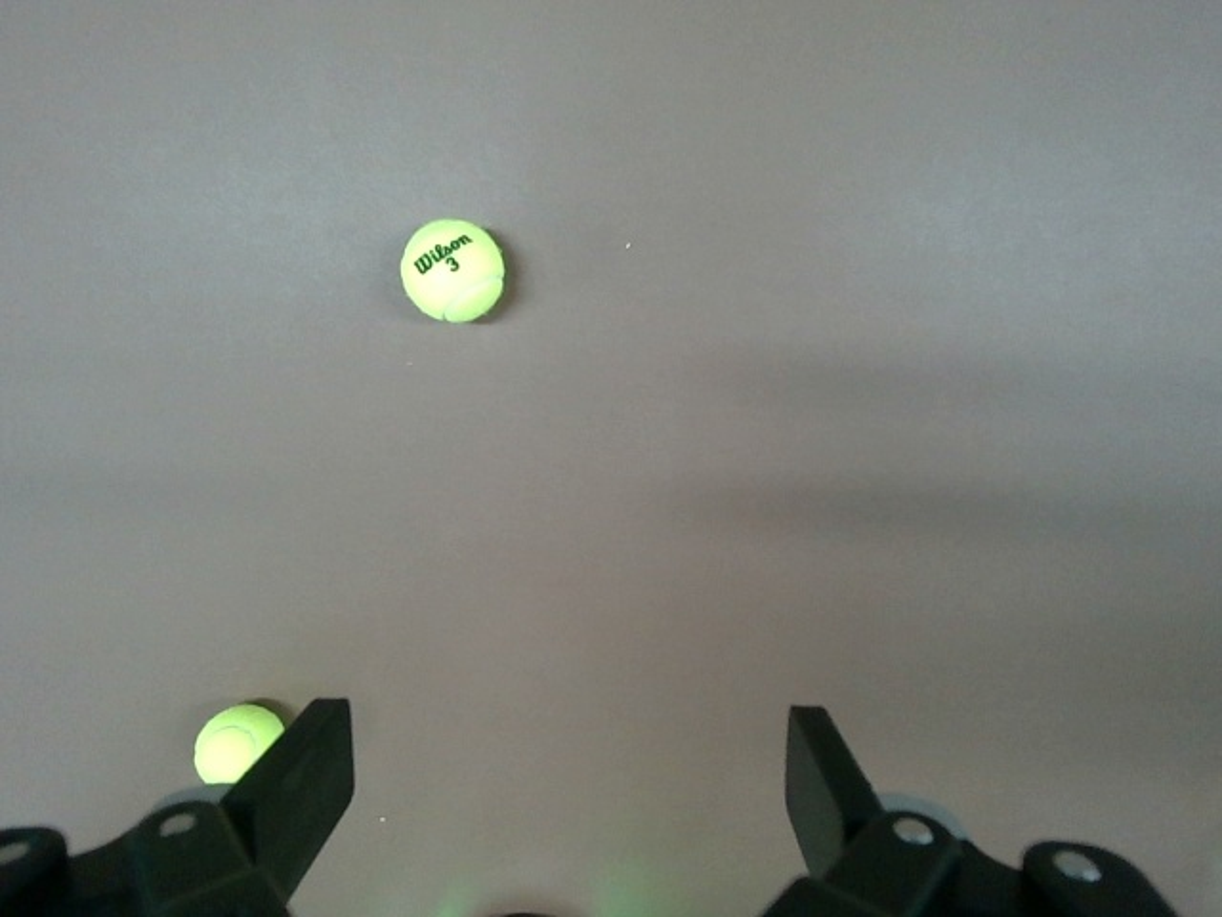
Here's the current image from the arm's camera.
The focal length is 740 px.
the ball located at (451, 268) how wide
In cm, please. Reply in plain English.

The estimated width of the ball located at (451, 268) is 6.7 cm.

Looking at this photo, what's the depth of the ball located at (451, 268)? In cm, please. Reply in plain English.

The distance between the lens and the ball located at (451, 268) is 48.2 cm.

